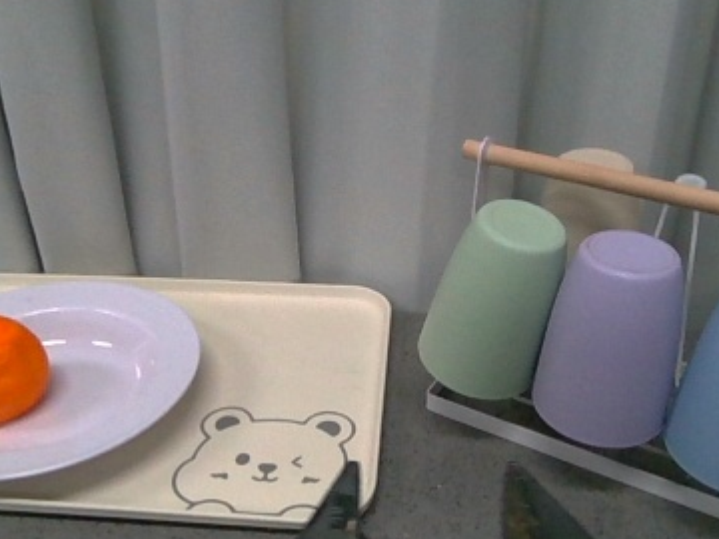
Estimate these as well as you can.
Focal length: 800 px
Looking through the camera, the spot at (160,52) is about 577 millimeters away.
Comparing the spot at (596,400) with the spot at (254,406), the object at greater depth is the spot at (254,406).
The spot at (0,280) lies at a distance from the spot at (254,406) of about 303 millimeters.
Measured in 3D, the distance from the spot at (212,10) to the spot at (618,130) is 307 millimeters.
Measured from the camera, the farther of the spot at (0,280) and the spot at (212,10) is the spot at (0,280).
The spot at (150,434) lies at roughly 535 millimeters from the camera.
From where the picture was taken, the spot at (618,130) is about 599 millimeters away.
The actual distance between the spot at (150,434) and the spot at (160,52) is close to 271 millimeters.
